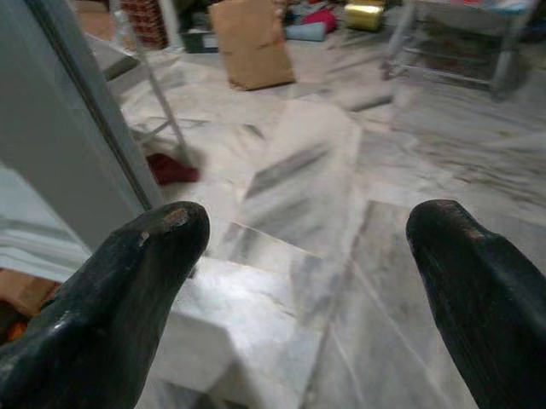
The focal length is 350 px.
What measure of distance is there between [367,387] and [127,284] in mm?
779

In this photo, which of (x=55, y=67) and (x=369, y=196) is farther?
(x=369, y=196)

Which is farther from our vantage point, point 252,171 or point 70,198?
point 252,171

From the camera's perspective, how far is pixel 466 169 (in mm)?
1073

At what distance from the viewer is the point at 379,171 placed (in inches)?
42.51

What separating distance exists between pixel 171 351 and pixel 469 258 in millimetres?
820

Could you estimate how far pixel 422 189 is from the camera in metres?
1.025

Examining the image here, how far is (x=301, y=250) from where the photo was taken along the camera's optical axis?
916mm

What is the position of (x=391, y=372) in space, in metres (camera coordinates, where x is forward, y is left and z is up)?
(0.726, -0.248, -0.360)

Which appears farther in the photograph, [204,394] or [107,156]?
[204,394]

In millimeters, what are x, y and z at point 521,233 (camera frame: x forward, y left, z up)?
(908, -654, -82)

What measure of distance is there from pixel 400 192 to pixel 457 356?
1.001 meters

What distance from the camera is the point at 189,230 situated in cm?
9.0

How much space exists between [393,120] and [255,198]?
600 millimetres

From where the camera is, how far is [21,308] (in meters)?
0.688

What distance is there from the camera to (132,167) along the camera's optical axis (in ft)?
1.404

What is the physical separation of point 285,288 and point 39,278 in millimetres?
530

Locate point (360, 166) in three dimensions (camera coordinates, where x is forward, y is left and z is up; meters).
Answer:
(1.098, -0.277, 0.111)

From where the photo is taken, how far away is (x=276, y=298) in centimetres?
84.2

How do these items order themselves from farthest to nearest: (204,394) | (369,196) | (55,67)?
(369,196)
(204,394)
(55,67)

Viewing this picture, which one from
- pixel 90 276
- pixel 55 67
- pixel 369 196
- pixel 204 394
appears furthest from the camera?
pixel 369 196

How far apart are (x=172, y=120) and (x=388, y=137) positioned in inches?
27.93

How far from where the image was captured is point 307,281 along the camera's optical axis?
0.864m
